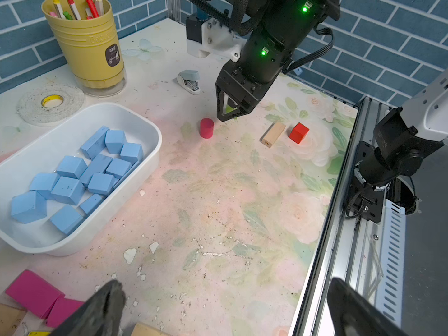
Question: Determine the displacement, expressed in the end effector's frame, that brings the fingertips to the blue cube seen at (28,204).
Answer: left 28.2 cm, then down 9.8 cm, then forward 18.2 cm

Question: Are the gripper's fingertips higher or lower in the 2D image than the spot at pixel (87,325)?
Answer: higher

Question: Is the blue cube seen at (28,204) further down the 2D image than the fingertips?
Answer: no

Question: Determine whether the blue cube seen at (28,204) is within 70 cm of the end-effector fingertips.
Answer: yes

